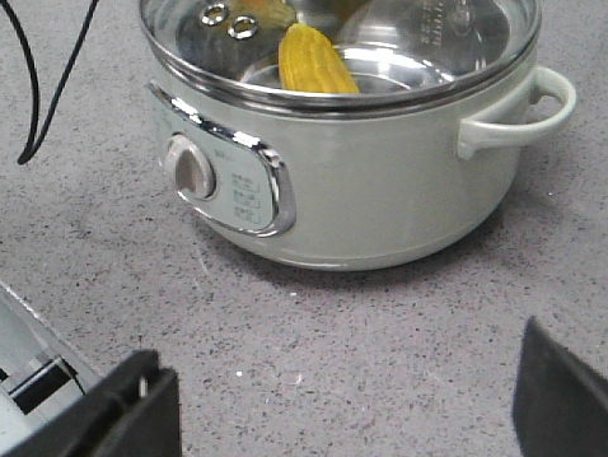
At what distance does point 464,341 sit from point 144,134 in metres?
0.312

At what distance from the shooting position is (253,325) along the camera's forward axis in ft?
1.259

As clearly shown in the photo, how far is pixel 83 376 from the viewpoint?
0.390m

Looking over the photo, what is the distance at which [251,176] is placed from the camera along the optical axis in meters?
0.335

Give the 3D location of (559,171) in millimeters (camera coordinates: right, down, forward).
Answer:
(193, -43, 468)

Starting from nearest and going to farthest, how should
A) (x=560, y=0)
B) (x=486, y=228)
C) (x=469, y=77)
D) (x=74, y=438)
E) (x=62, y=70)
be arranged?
(x=74, y=438) < (x=469, y=77) < (x=486, y=228) < (x=62, y=70) < (x=560, y=0)

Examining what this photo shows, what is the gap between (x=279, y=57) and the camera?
1.455 feet

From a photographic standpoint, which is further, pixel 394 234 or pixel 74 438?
pixel 394 234

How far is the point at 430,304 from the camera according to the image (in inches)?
15.22

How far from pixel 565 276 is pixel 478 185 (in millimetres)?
92

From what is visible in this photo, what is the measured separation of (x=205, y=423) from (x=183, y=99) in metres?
0.174

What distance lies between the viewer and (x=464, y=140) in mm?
323

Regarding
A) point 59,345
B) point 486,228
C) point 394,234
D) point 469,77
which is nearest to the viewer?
point 469,77

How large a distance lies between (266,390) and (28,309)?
0.165 meters

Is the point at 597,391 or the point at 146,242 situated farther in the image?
the point at 146,242

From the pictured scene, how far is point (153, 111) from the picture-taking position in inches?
14.91

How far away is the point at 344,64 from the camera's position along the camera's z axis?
0.428m

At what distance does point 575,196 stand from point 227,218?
0.254 metres

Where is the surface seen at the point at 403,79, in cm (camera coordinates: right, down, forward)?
(7.4, -11.0, 45.9)

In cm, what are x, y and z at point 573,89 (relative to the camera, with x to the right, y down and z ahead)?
(14.5, -7.5, 33.2)

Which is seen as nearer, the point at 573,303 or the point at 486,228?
the point at 573,303

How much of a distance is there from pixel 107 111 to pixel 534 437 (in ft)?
1.679

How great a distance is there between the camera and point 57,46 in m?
0.635
